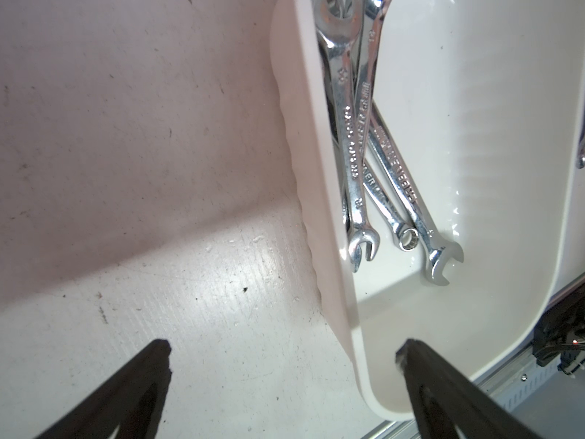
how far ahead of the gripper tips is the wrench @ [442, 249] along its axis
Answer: 10.5 cm.
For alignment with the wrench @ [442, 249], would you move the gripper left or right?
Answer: Right.
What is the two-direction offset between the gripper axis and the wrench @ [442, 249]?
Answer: Right by 12.9 cm and down by 2.5 cm.
